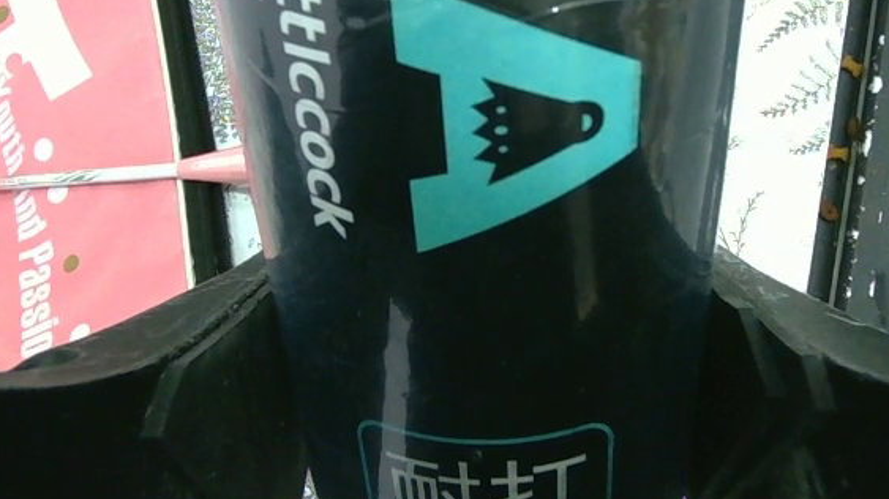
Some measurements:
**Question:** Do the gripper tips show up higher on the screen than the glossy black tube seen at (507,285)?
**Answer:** Yes.

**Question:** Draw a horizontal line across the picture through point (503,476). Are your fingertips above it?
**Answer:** Yes.

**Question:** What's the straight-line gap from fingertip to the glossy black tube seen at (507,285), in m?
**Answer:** Approx. 0.078 meters.

